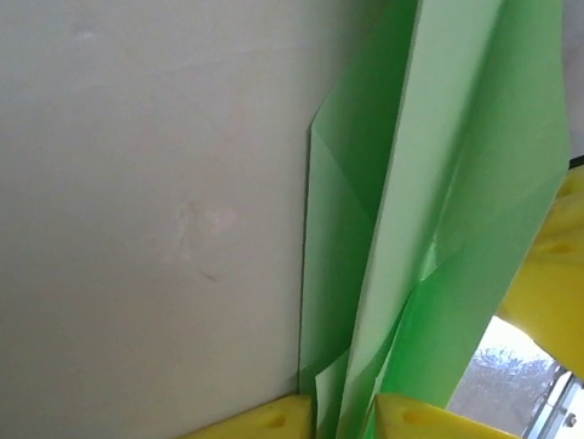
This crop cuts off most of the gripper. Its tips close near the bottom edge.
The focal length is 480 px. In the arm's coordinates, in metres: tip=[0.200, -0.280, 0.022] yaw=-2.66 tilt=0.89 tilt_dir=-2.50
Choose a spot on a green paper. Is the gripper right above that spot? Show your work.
Green paper: pixel (468, 193)
Going straight down, the gripper lands at: (344, 418)
Error right in the picture ≈ 0.030 m
Error up in the picture ≈ 0.041 m
Picture right, in the arm's axes = (cos(yaw), sin(yaw)) = (cos(-2.66), sin(-2.66)) = (-0.886, -0.463)
Picture up, in the arm's axes = (-sin(yaw), cos(yaw)) = (0.463, -0.886)
Move = error right × picture right + error up × picture up = 0.030 × (-0.886, -0.463) + 0.041 × (0.463, -0.886) = (-0.008, -0.050) m
Goal = tip + move = (0.200, -0.280) + (-0.008, -0.050) = (0.192, -0.330) m
Distance to move = √((-0.008)² + (-0.050)²) = 0.051 m
Lined up (within 0.02 m)? 0.051 ≥ 0.02, so no
